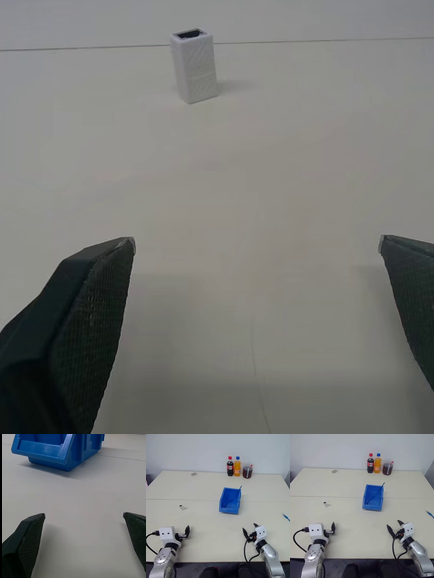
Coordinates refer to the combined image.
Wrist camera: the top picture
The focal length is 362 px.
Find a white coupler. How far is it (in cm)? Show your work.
Location: (192, 66)
Opposite edges: (189, 30), (200, 100)
Size in pixels = sqrt((200 - 189)^2 + (100 - 30)^2) = 71 px
Physical size ≈ 3.7 cm
Depth = focal length * physical size / size in pixels = 362 * 3.7 / 71 = 18.9 cm
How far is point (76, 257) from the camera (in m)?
0.078
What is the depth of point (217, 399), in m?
0.089
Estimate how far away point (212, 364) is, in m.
0.096
